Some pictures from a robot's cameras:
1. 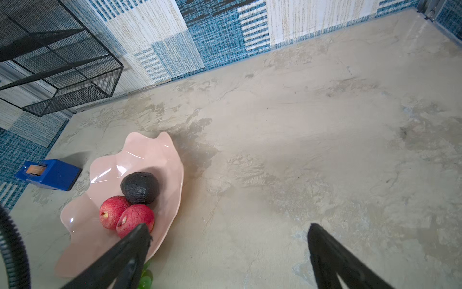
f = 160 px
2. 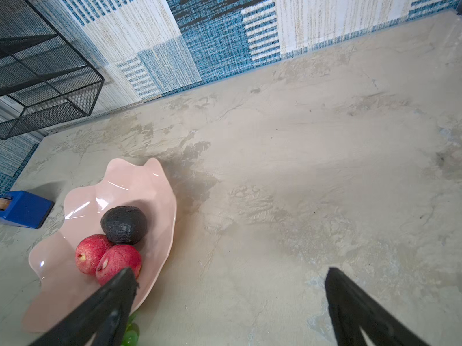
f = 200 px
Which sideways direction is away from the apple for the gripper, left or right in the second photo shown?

Right.

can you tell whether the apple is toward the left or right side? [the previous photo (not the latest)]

Left.

